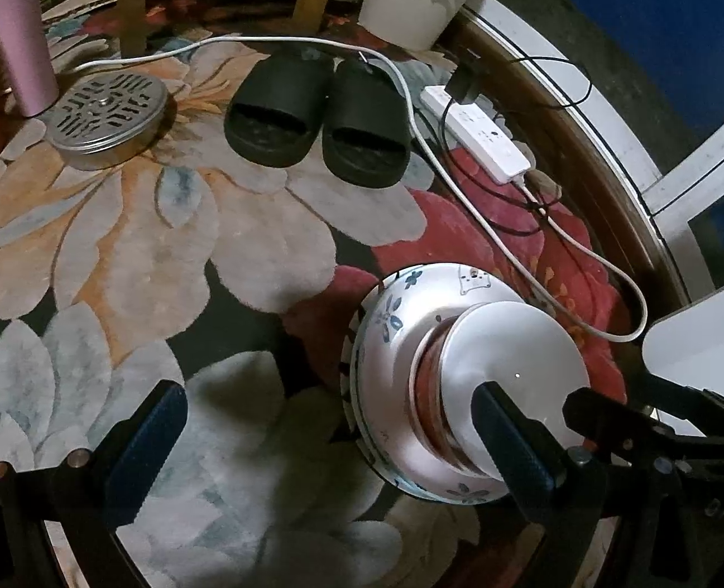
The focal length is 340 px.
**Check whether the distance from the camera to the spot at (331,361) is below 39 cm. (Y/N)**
Y

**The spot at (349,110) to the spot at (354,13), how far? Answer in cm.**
43.5

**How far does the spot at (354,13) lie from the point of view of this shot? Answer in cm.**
53.3

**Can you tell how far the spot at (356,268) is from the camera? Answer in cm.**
30.5

